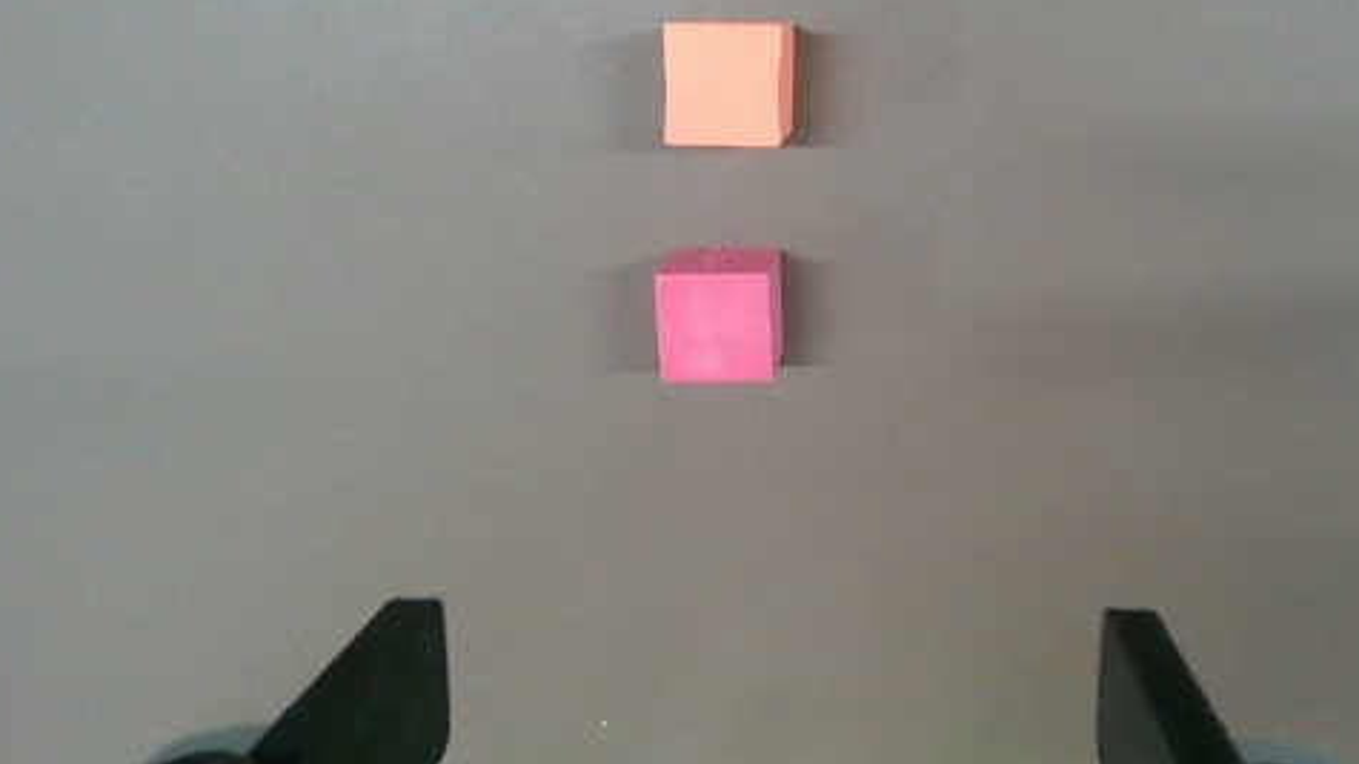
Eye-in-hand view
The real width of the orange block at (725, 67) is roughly 6.1 centimeters.
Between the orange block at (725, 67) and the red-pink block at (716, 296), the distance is 11.8 centimeters.
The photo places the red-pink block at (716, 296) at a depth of 57.5 centimeters.
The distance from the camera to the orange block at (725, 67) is 54.5 centimeters.
